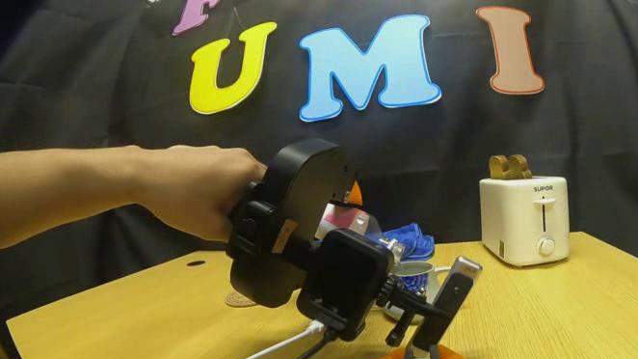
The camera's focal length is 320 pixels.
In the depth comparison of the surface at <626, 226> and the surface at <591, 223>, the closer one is the surface at <626, 226>.
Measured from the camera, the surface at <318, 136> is 772 millimetres away.
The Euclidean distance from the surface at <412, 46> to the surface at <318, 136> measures 354 millimetres.
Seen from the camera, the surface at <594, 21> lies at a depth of 497 millimetres.
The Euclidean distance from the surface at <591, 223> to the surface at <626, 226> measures 99 millimetres.
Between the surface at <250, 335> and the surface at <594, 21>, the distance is 1119 millimetres.
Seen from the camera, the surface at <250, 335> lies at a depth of 338 millimetres.
